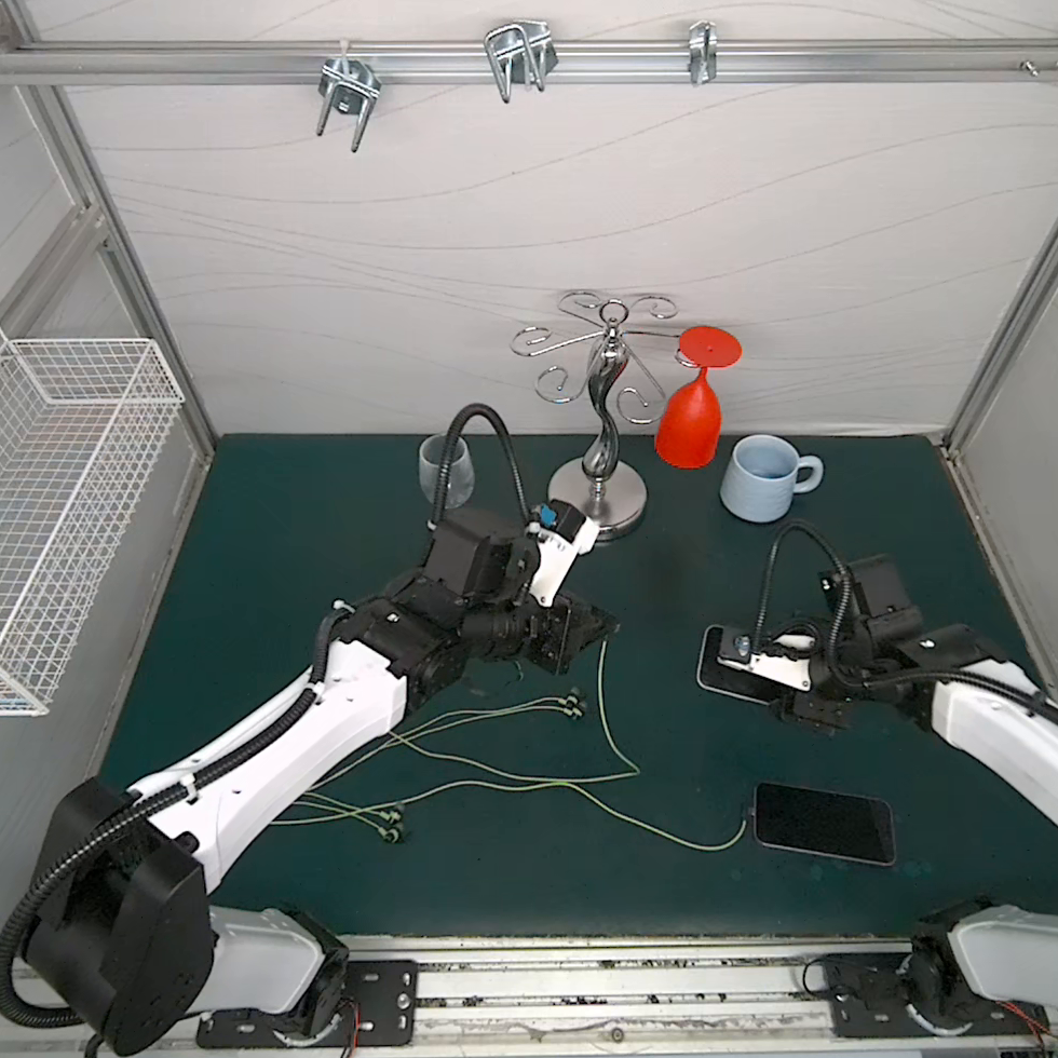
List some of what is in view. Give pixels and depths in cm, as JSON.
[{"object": "red plastic goblet", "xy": [688, 435], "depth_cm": 99.8}]
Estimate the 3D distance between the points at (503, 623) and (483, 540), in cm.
9.6
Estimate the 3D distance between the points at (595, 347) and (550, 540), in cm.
33.8
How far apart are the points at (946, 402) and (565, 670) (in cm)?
85.8
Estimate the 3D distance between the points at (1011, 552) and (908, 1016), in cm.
68.4
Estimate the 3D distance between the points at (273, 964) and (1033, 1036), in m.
0.686
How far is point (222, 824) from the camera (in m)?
0.441
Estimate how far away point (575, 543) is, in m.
0.716
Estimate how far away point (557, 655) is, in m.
0.693
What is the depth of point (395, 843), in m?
0.848
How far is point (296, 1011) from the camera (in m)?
0.637
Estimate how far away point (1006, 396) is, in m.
1.173
